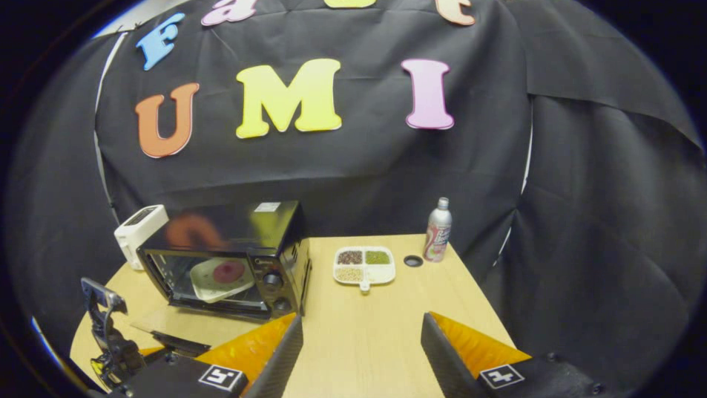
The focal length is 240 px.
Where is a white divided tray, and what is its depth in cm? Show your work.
Location: (360, 274)
Edge pixels: (333, 269), (395, 269)
Span in the image = 395 - 333 = 62 px
True span ≈ 15.5 cm
Depth = focal length * true span / span in the image = 240 * 15.5 / 62 = 60.0 cm
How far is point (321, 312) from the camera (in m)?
0.467
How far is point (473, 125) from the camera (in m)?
0.669
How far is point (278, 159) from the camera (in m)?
0.706
